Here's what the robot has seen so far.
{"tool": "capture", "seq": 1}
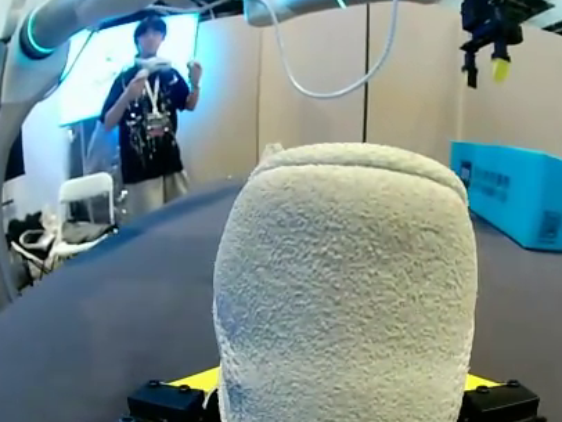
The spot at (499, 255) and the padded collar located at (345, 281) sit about 0.35 meters from each other.
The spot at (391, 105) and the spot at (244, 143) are 0.99 meters apart.
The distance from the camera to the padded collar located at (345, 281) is 0.06 meters.
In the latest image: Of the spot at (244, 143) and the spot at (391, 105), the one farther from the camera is the spot at (244, 143).
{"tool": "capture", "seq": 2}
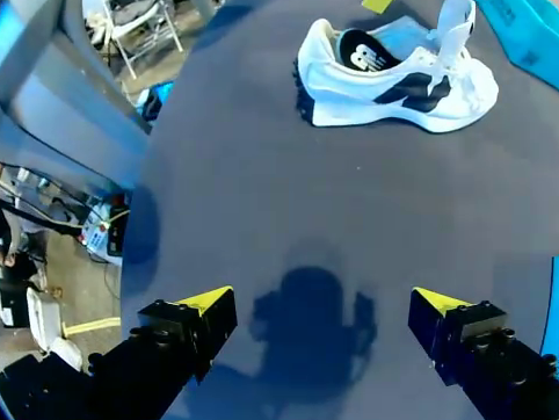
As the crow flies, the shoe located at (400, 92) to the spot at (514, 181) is 0.22 meters.
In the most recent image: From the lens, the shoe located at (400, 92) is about 0.21 meters away.
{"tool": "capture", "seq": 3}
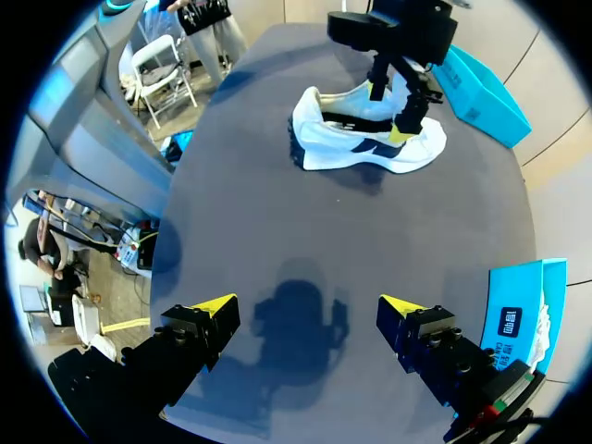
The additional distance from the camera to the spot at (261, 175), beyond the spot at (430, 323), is 0.23 meters.
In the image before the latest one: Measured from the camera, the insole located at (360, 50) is 0.21 meters away.
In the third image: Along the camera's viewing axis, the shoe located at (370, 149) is 0.27 meters out.
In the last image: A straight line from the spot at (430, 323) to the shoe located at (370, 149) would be 0.26 meters long.
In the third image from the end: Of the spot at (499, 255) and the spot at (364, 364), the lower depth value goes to the spot at (364, 364).
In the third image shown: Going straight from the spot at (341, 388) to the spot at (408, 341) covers 0.24 meters.
